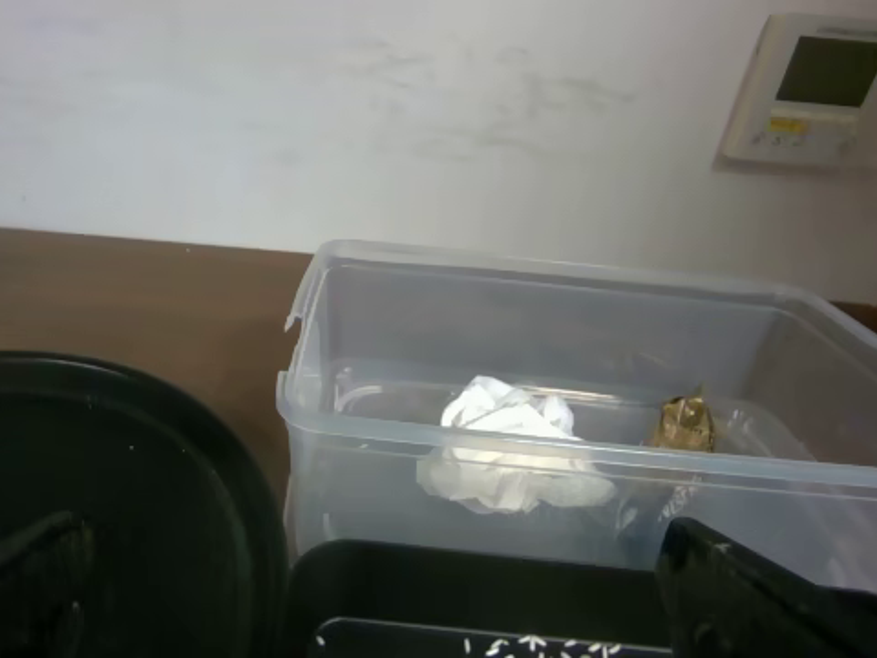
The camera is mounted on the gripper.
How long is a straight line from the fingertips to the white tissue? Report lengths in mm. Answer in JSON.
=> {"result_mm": 145}
